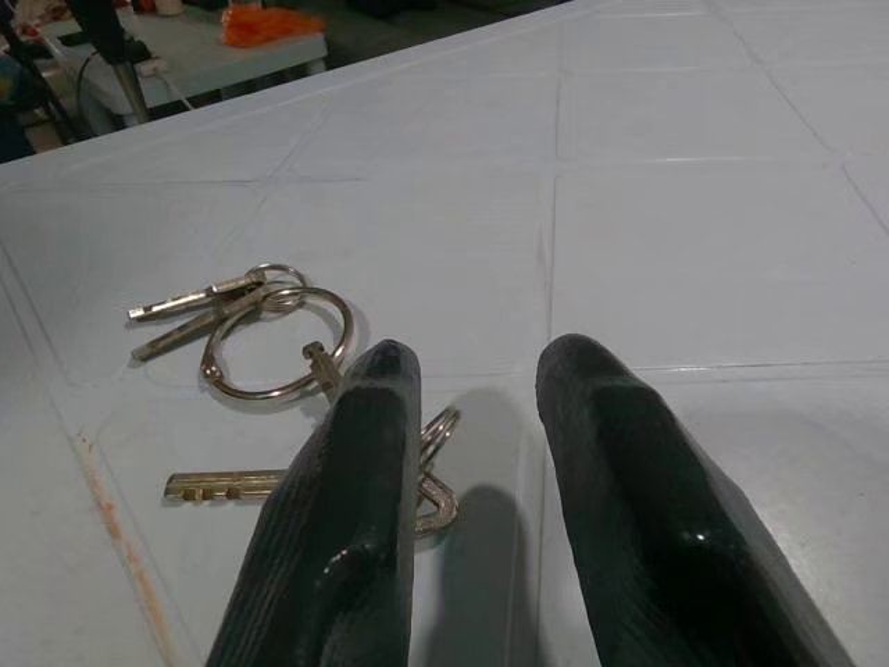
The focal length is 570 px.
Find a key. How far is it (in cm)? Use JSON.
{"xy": [232, 288], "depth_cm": 16.6}
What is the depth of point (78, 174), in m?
0.23
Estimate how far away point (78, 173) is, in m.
0.23
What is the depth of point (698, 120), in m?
0.25
